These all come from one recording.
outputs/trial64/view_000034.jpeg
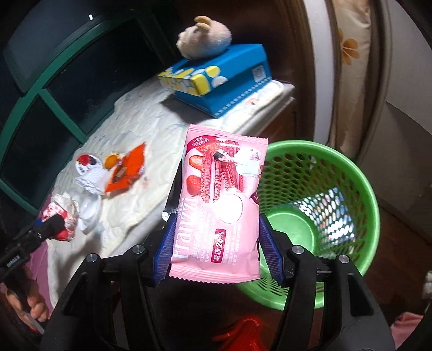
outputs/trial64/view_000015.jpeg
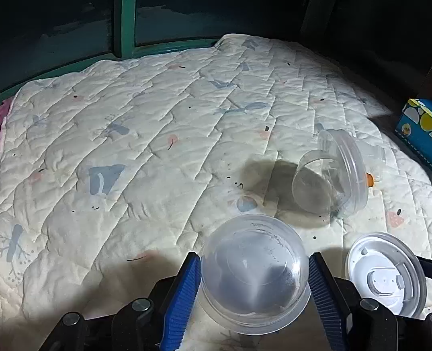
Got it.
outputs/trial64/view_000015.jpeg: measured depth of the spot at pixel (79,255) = 19.1 centimeters
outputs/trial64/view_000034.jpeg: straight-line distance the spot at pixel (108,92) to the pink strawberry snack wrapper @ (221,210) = 87.9 centimeters
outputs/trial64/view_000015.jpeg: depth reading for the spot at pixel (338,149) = 19.5 centimeters
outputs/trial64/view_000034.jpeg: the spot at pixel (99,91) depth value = 59.7 centimeters
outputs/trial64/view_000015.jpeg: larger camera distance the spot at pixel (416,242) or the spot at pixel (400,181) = The spot at pixel (400,181)
